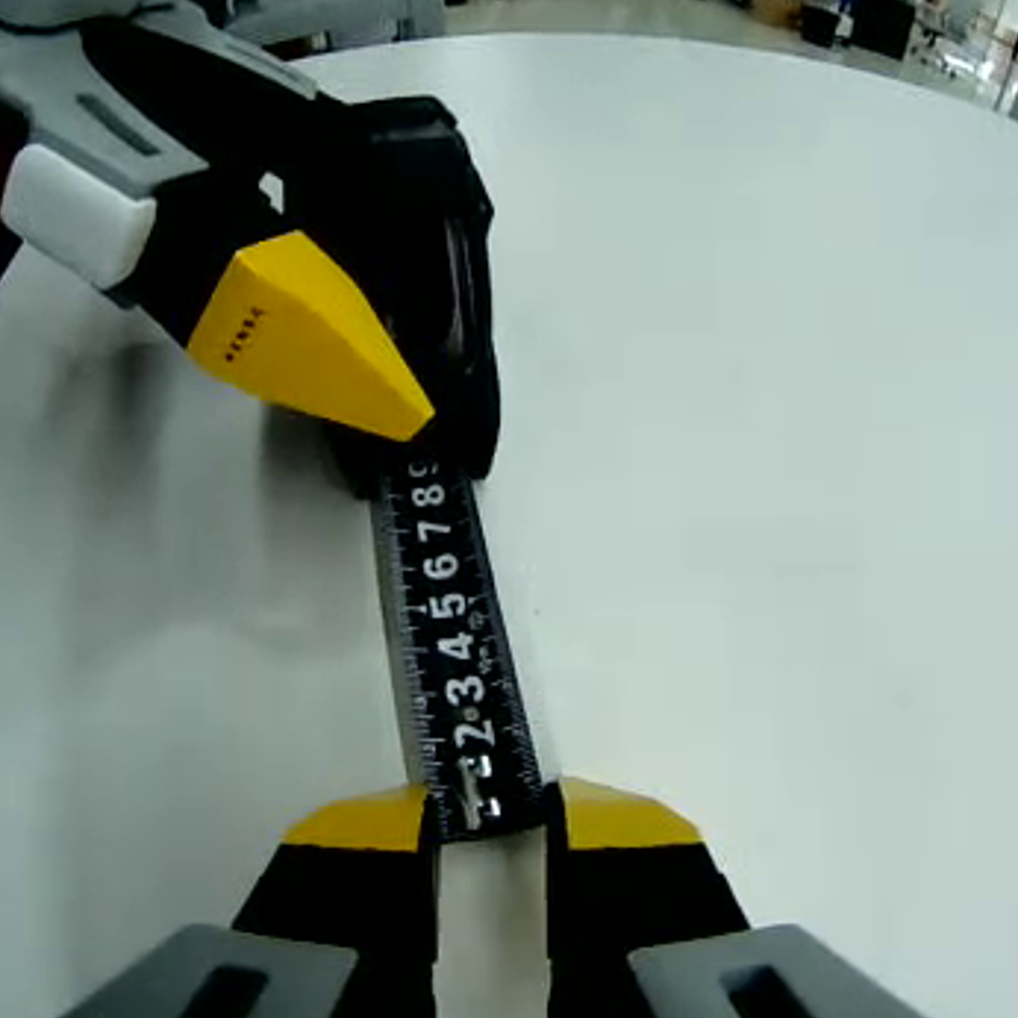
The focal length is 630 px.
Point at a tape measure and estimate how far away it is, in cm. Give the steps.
Location: (451, 660)
Opposite edges: (391, 662), (505, 635)
Apparent size = sqrt((505 - 391)^2 + (662 - 635)^2) = 117 px
Physical size: about 2.5 cm
Distance from the camera = focal length * physical size / apparent size = 630 * 2.5 / 117 = 13.5 cm
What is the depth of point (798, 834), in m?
0.11
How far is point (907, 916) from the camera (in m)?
0.10
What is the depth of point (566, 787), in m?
0.10
